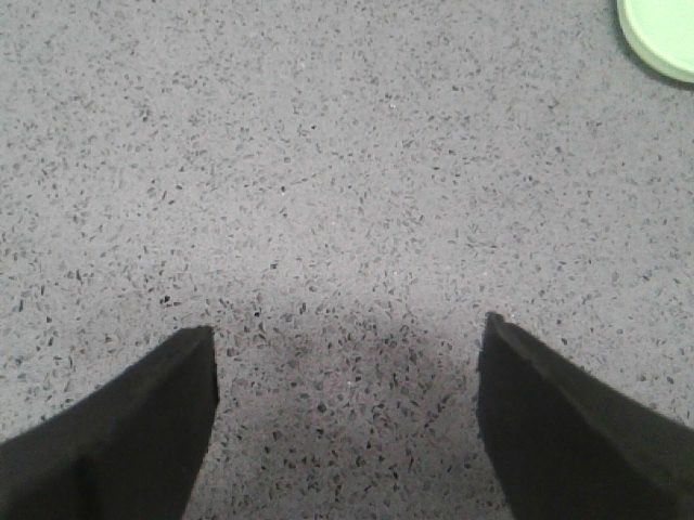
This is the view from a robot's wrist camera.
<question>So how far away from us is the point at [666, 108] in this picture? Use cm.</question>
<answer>25.2 centimeters</answer>
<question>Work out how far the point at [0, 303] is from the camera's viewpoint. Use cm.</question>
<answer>18.8 centimeters</answer>
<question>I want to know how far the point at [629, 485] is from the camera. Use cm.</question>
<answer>6.7 centimeters</answer>
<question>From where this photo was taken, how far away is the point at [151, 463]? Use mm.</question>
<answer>84 millimeters</answer>
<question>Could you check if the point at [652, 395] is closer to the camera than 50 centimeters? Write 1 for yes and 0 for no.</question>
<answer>1</answer>
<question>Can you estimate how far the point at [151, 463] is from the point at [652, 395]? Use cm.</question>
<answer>18.6 centimeters</answer>
